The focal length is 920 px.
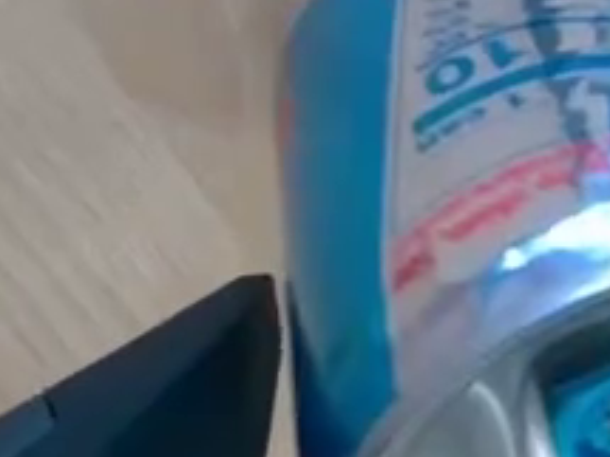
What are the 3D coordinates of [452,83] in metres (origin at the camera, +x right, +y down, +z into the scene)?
(0.013, -0.013, 0.080)

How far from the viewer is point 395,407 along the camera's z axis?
0.208ft

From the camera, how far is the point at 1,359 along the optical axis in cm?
22.8

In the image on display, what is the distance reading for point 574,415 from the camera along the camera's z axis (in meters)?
0.07

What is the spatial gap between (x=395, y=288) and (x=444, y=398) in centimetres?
1.0

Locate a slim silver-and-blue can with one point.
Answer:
(566, 239)

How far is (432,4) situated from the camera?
9.3cm

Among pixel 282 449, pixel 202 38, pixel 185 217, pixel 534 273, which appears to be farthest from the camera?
pixel 282 449

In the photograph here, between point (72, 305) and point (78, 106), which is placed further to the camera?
point (72, 305)

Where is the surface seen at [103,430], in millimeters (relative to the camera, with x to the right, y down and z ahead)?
(-14, 15, 73)

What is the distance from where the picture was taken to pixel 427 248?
0.07 m

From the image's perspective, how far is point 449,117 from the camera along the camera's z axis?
0.08 m

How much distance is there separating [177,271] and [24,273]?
0.103 ft

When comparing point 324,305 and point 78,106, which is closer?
point 324,305

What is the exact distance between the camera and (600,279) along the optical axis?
2.29 inches

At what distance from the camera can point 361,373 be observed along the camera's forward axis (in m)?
0.07

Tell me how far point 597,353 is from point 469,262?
1.2 cm
